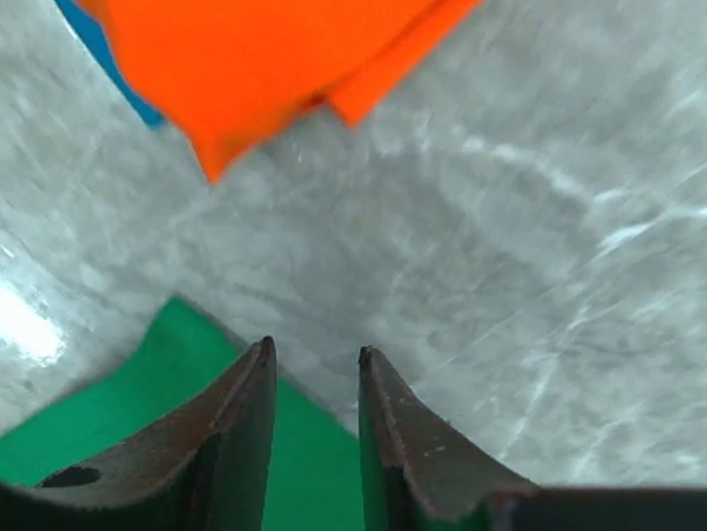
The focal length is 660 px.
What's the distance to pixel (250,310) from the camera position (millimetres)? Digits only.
210
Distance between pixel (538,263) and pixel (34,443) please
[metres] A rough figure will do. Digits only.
0.18
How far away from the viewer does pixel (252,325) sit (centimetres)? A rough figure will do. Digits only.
21
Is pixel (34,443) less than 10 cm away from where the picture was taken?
no
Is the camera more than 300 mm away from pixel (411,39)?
no
